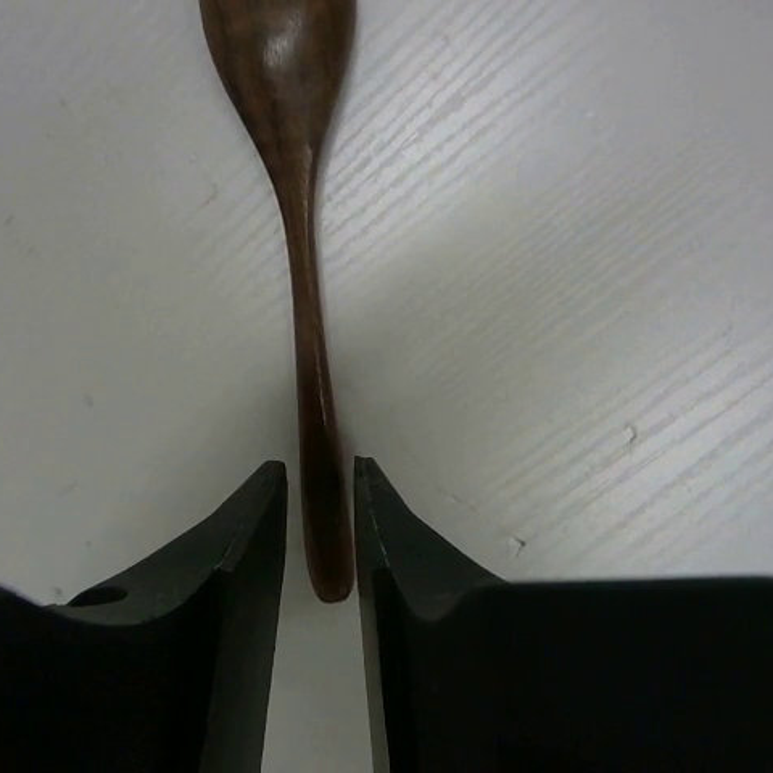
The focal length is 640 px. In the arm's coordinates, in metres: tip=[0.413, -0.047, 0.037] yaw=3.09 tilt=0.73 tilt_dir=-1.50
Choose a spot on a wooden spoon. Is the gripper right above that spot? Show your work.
Wooden spoon: at (292, 97)
Going straight down, the gripper lands at: (320, 471)
Gap right in the image ≈ -0.002 m
Gap up in the image ≈ 0.082 m
Image right, in the arm's axes = (cos(yaw), sin(yaw)) = (cos(3.09), sin(3.09)) = (-0.999, 0.052)
Image up, in the arm's axes = (-sin(yaw), cos(yaw)) = (-0.052, -0.999)
Move = gap right * image right + gap up * image up = -0.002 * (-0.999, 0.052) + 0.082 * (-0.052, -0.999) = (-0.002, -0.082) m
Goal = tip + move = (0.413, -0.047) + (-0.002, -0.082) = (0.411, -0.129) m
Length of the move = sqrt((-0.002)^2 + (-0.082)^2) = 0.082 m
Lined up (within 0.02 m)? 0.082 >= 0.02, so no
